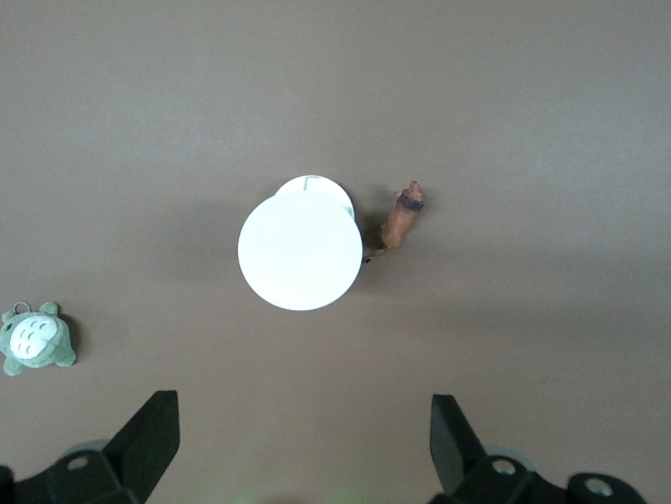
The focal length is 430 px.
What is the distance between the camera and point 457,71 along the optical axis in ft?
1.922

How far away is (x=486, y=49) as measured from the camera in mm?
581

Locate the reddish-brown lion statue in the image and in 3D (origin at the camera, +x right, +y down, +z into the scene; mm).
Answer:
[398,219], at (82, -42, 563)

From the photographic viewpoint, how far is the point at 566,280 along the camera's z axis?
0.631 m

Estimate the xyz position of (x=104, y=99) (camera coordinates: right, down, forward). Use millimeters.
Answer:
(-322, -213, 594)

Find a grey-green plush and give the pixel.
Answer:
(32,339)

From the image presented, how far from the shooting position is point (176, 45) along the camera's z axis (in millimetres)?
582

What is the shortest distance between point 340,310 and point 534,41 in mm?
458

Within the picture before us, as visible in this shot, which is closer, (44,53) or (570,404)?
(44,53)

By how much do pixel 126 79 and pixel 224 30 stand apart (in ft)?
0.496

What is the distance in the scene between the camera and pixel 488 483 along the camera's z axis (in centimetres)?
9.8

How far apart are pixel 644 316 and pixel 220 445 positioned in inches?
26.86

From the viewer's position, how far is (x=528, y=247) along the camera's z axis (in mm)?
624

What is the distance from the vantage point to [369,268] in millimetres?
631

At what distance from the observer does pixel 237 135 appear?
1.973ft

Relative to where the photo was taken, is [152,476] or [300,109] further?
[300,109]

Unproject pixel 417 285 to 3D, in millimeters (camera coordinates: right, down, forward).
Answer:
(121, 49, 634)

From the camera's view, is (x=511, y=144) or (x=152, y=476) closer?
(x=152, y=476)

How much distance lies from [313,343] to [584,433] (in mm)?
450
